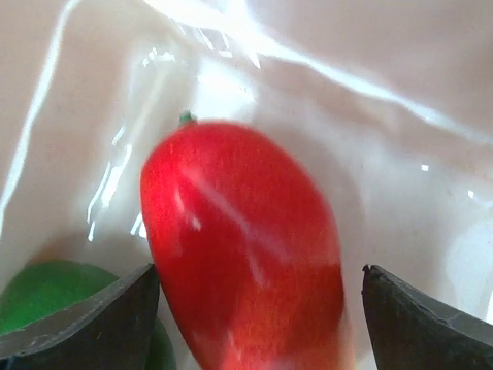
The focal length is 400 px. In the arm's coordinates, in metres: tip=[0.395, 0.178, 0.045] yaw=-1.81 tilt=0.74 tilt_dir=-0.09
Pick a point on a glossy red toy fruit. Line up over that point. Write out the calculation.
Glossy red toy fruit: at (241, 231)
Spot straight below the gripper: (259, 270)
Offset right in the image ≈ -0.001 m
Offset up in the image ≈ 0.020 m
Image right, in the arm's axes = (cos(yaw), sin(yaw)) = (cos(-1.81), sin(-1.81)) = (-0.237, -0.972)
Image up, in the arm's axes = (-sin(yaw), cos(yaw)) = (0.972, -0.237)
Move = offset right × image right + offset up × image up = -0.001 × (-0.237, -0.972) + 0.020 × (0.972, -0.237) = (0.020, -0.004) m
Target = tip + move = (0.395, 0.178) + (0.020, -0.004) = (0.415, 0.174) m
Length of the move = √(0.020² + (-0.004)²) = 0.02040 m
Lined up to begin with (within 0.02 m)? 0.02040 ≥ 0.02, so no
